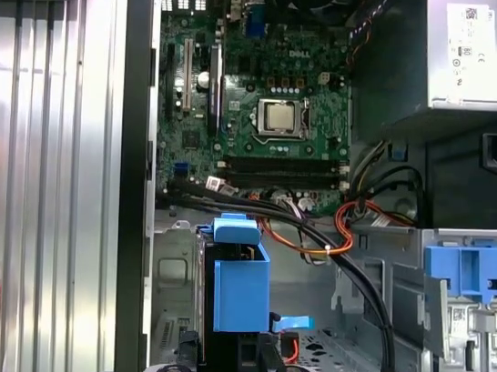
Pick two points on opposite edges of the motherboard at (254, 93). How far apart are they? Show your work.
Actual span ≈ 22.0 cm
Opposite edges: (251, 191), (257, 2)
Span in the image = √((257 − 251)² + (191 − 2)²) = 189 px
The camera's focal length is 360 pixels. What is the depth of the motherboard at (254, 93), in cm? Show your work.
Distance from the camera = focal length × actual span / span in the image = 360 × 22.0 / 189 = 41.9 cm
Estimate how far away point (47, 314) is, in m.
0.44
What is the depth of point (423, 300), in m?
0.29
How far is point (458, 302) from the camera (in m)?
0.30
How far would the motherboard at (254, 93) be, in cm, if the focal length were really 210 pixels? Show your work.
Distance from the camera = focal length × actual span / span in the image = 210 × 22.0 / 189 = 24.4 cm
